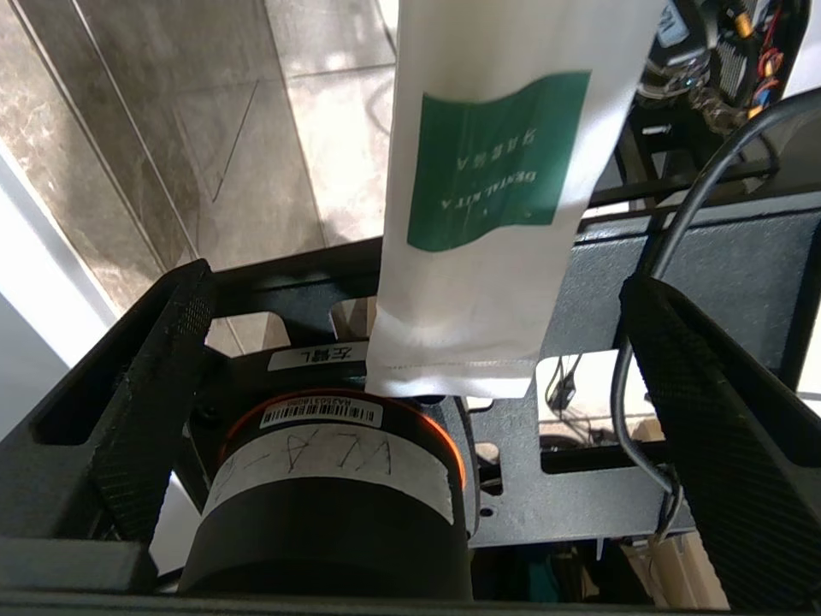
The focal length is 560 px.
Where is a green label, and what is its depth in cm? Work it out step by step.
Pixel: (497, 144)
Opposite edges: (418, 151), (567, 168)
Apparent span = √((567 − 418)² + (168 − 151)²) = 150 px
Physical span ≈ 2.5 cm
Distance from the camera = focal length × physical span / apparent span = 560 × 2.5 / 150 = 9.3 cm
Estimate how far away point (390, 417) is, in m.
0.173
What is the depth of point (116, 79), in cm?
42.1
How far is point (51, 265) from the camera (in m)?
0.440
